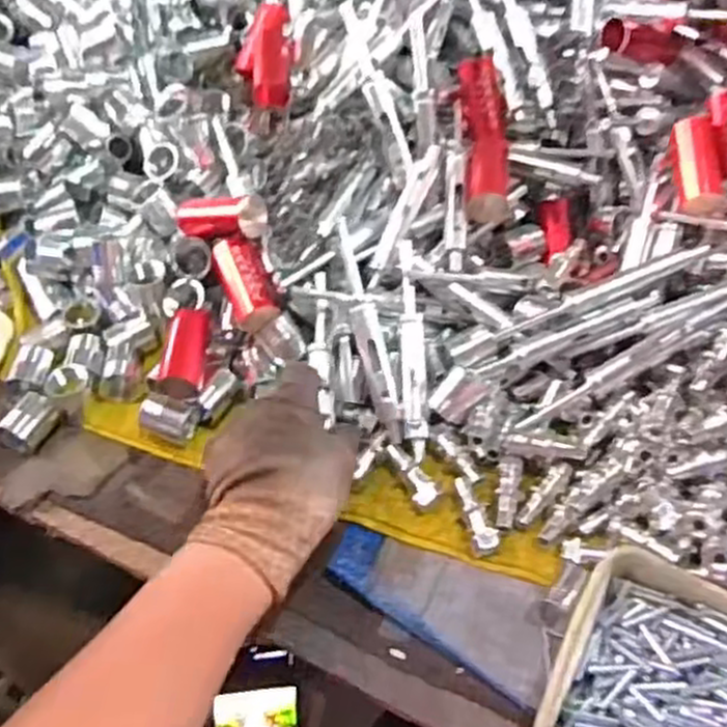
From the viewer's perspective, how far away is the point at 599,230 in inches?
25.77

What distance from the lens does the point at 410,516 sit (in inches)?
20.99

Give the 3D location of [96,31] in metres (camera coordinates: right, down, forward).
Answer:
(-0.223, -0.278, 0.718)

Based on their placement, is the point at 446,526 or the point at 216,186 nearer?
the point at 446,526

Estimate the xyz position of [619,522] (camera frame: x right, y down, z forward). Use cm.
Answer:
(16.0, 9.9, 50.7)

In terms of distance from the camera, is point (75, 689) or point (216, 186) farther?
point (216, 186)

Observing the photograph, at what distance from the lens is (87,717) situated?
40.2 cm

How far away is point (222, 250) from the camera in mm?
583

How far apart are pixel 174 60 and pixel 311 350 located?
0.318 metres

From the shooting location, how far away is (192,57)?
28.96 inches

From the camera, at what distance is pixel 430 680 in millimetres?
471

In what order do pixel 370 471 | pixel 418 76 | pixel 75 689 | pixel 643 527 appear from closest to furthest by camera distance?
pixel 75 689 → pixel 643 527 → pixel 370 471 → pixel 418 76

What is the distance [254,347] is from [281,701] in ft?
1.081

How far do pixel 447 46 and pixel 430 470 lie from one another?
13.76 inches

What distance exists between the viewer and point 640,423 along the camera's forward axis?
53.3 centimetres

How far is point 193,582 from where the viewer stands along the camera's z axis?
1.406ft

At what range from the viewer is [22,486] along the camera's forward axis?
1.840 feet

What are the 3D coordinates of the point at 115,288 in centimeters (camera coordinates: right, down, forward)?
(-18.3, -5.5, 62.3)

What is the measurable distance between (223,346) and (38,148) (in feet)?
0.773

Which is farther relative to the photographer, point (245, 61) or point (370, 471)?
point (245, 61)

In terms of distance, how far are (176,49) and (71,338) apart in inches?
11.30

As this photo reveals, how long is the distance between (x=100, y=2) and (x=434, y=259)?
392mm

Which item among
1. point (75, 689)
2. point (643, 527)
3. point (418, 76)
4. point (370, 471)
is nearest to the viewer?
point (75, 689)
